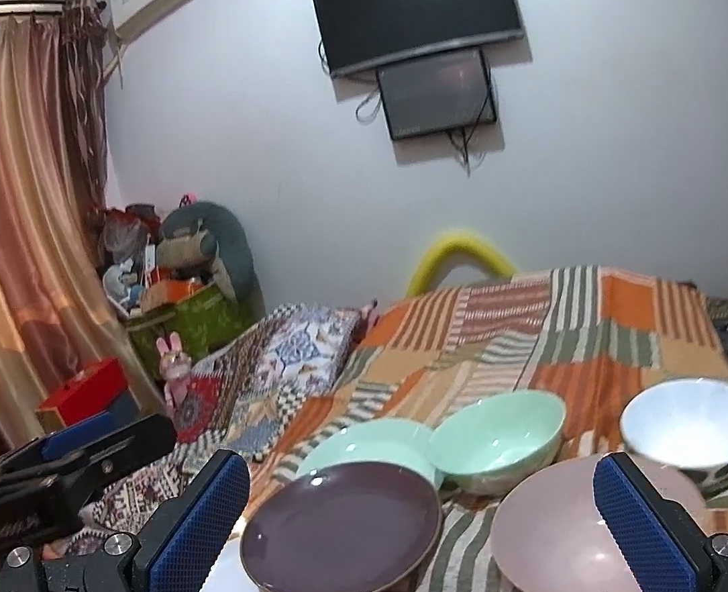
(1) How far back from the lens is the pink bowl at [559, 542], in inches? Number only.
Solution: 9.9
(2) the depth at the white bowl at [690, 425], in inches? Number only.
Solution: 12.0
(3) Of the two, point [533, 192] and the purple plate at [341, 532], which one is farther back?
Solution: point [533, 192]
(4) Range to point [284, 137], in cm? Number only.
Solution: 163.1
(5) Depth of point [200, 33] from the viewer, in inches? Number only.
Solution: 61.2
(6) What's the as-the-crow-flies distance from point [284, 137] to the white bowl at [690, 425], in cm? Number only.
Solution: 167.7
